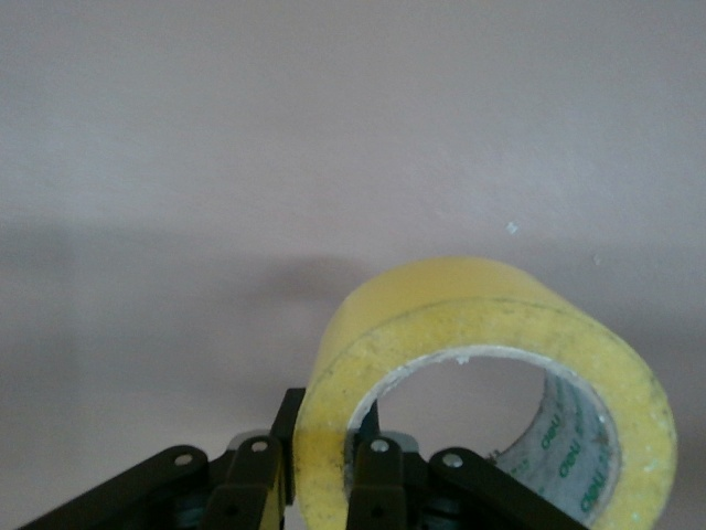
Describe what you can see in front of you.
My black gripper fingers are at the bottom of the view, pinching the side of a roll of yellow tape with green print inside its core. Behind it is a plain, greyish surface with soft shadows and a couple of tiny pale specks.

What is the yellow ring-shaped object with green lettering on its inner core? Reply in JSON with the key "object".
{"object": "roll of tape"}

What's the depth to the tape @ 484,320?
4.5 in.

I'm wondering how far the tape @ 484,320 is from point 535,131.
8.6 in.

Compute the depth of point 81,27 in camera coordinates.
10.1 in.

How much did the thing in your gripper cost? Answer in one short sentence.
I can't tell its price from the photo.

